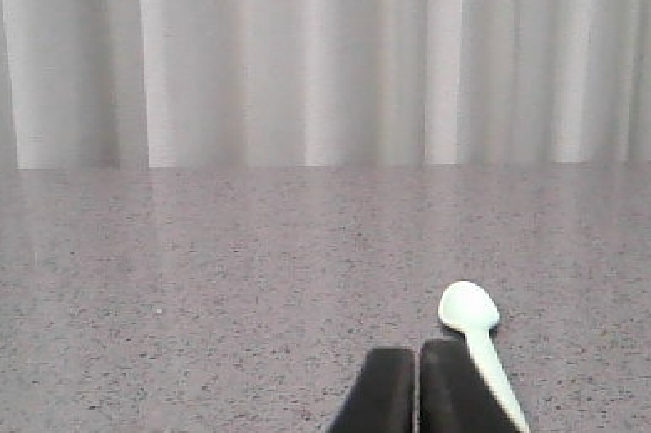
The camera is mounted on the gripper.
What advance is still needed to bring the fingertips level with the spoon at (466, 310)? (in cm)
28.8 cm
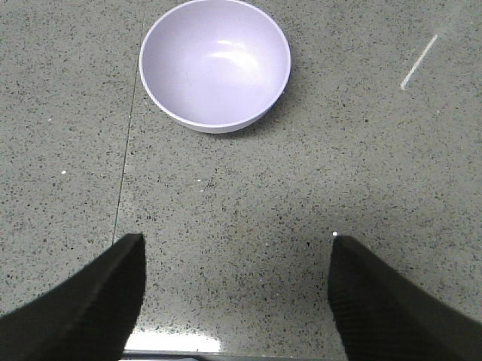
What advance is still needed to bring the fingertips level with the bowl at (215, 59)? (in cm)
29.3 cm
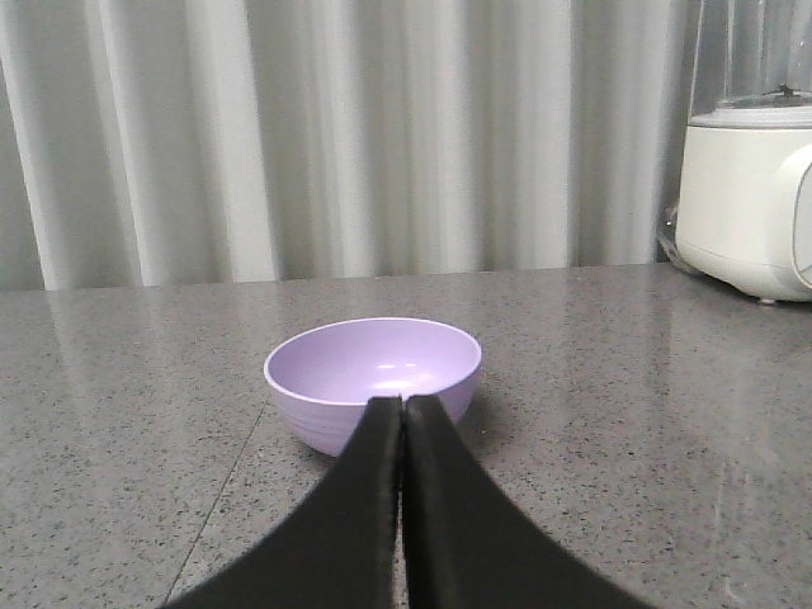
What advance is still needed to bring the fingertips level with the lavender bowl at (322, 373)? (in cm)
27.6 cm
